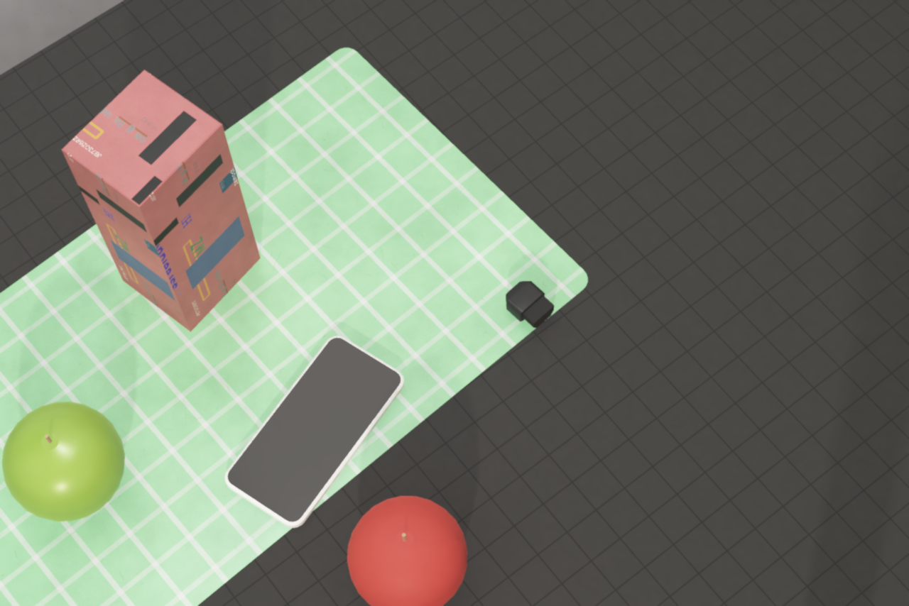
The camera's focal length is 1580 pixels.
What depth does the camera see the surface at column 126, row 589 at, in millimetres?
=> 1111 mm
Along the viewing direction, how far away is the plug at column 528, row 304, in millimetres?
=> 1183 mm
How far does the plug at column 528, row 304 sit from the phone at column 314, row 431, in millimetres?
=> 185 mm
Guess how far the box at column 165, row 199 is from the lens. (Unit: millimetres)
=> 1046 mm
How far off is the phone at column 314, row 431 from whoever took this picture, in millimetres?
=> 1151 mm
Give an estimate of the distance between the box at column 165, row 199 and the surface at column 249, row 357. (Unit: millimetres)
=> 183 mm
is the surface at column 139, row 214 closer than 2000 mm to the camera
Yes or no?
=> yes
